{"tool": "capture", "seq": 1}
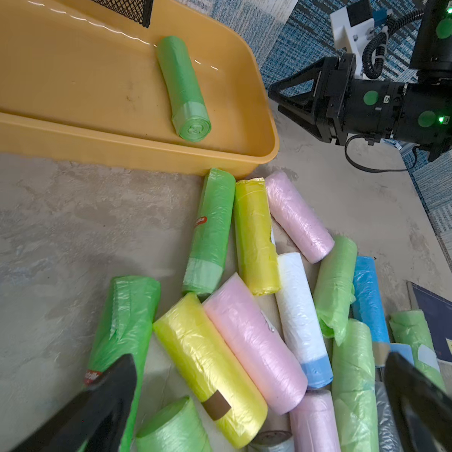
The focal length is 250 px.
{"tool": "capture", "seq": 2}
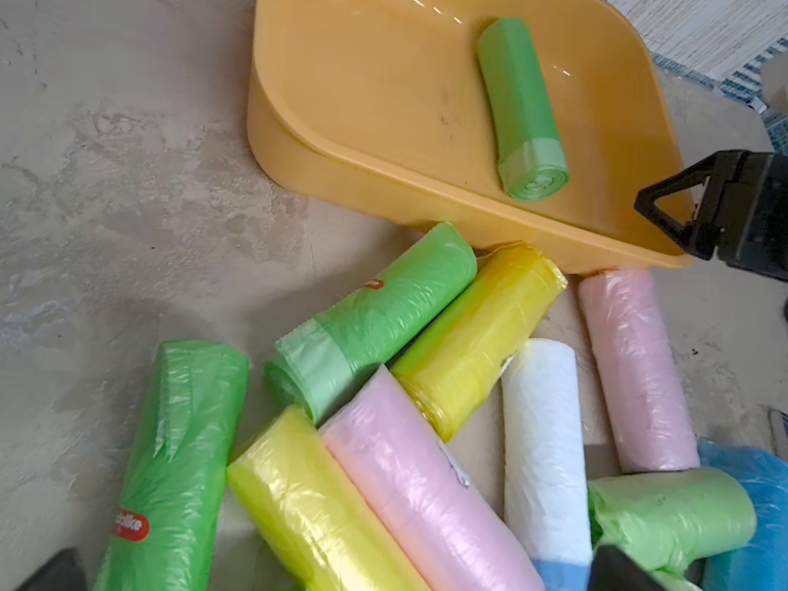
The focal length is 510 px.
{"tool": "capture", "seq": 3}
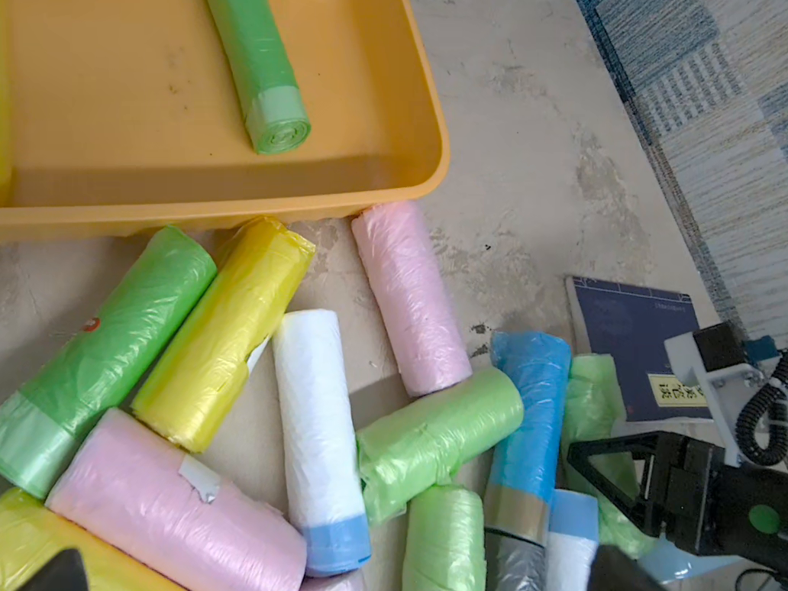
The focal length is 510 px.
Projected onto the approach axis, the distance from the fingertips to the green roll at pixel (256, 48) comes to 32.7 cm.
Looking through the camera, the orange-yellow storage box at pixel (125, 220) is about 26.4 cm away.
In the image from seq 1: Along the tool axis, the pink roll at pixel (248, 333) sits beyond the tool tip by 11.2 cm.
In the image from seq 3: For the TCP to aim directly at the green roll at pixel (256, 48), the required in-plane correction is 5.9 cm left and 5.9 cm up.
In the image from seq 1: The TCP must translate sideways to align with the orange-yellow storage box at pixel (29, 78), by 25.3 cm left.
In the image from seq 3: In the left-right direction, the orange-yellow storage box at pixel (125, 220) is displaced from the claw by 11.0 cm left.
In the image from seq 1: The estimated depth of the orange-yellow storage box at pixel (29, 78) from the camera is 27.5 cm.
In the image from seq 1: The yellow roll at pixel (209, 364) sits 14.9 cm from the gripper's fingertips.
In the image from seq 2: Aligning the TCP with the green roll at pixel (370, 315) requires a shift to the right.
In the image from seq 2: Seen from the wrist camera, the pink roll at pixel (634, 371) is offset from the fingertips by 20.3 cm right.
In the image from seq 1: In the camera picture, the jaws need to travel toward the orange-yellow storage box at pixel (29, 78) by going up.
